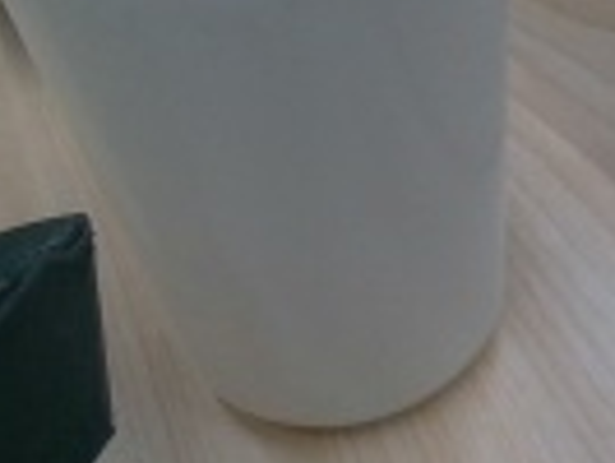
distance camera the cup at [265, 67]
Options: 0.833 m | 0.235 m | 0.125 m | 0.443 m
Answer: 0.125 m
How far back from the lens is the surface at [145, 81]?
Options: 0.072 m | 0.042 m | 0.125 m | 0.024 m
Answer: 0.125 m
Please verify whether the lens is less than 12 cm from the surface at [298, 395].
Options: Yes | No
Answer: No
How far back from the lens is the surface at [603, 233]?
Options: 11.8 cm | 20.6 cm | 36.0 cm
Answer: 20.6 cm
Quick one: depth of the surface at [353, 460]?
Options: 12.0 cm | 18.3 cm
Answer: 18.3 cm
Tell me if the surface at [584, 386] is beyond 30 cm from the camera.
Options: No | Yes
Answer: No
